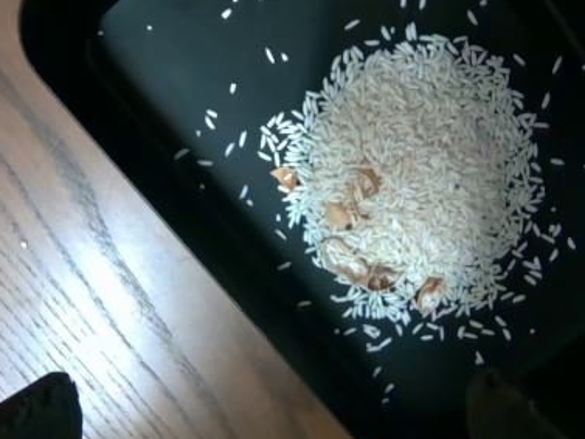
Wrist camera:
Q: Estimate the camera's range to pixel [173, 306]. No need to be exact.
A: 24 centimetres
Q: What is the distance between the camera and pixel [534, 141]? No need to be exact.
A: 23 centimetres
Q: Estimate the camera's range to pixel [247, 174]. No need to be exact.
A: 22 centimetres
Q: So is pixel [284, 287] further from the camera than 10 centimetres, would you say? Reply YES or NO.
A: YES
